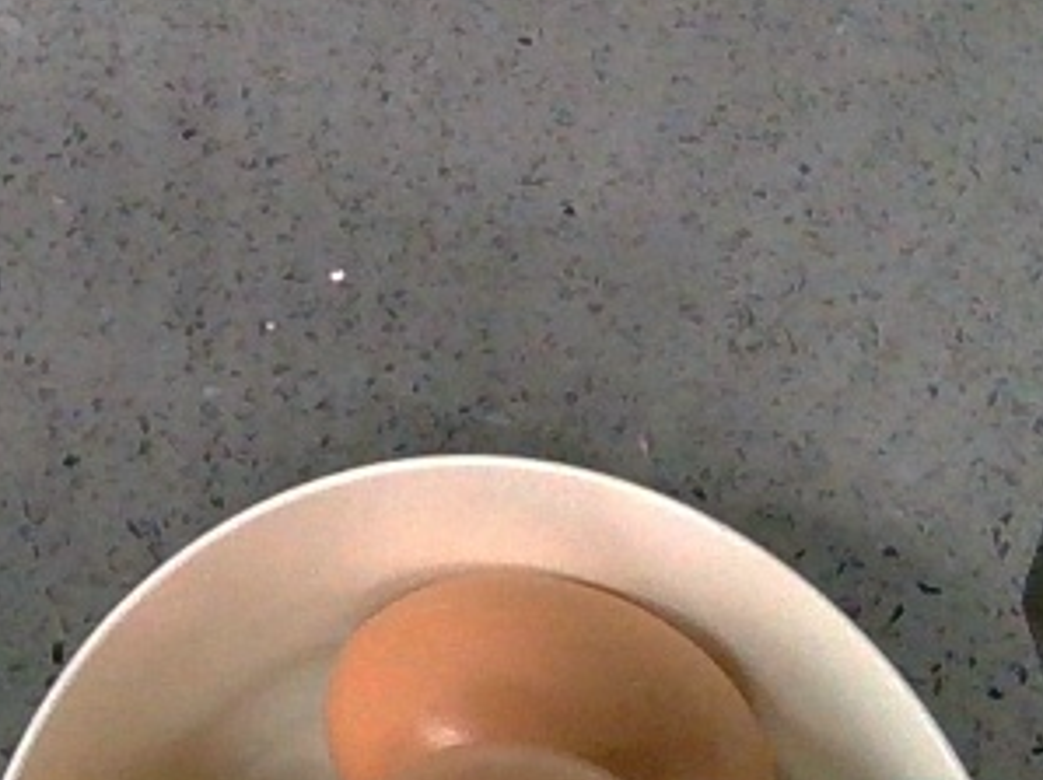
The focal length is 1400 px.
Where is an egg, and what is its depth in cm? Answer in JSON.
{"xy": [488, 655], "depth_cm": 17.2}
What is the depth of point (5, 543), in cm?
21.9
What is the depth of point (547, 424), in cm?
23.8
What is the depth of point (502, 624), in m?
0.17
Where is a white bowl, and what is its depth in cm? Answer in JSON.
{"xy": [169, 753], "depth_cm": 17.7}
